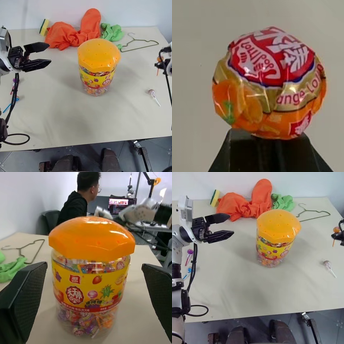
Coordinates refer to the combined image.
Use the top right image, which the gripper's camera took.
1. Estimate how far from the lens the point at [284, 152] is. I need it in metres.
Somewhere near 0.075 m.
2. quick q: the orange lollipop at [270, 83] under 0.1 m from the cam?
Yes
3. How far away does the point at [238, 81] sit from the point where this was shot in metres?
The camera is 0.074 m from the point at [238, 81].
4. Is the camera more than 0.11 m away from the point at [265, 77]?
No
